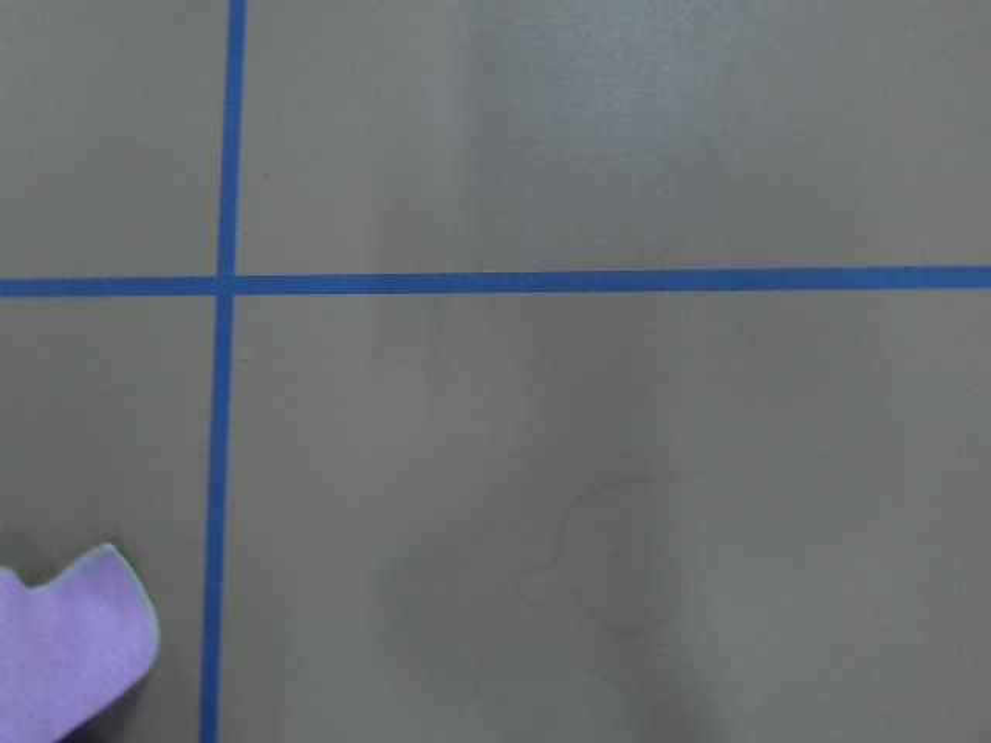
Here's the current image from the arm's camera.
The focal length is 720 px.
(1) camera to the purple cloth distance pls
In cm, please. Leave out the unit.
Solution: 33.6
